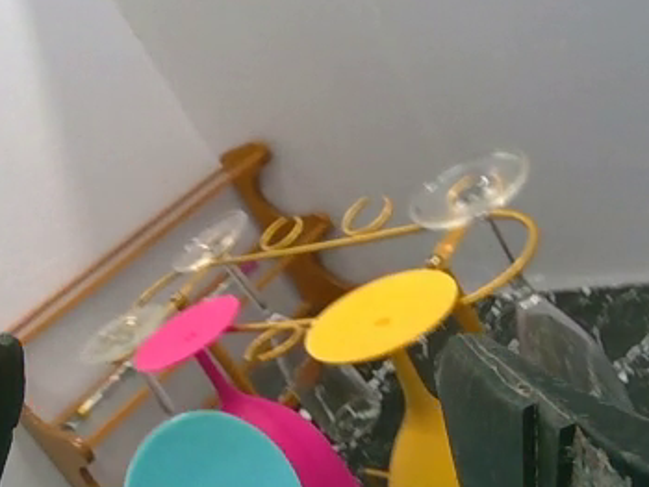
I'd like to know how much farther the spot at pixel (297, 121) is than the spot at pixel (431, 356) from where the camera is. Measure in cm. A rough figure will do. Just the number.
19

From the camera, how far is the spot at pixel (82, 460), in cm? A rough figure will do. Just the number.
82

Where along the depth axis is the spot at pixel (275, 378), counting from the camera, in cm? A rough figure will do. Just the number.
106

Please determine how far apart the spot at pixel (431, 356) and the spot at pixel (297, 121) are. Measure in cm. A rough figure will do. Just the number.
39

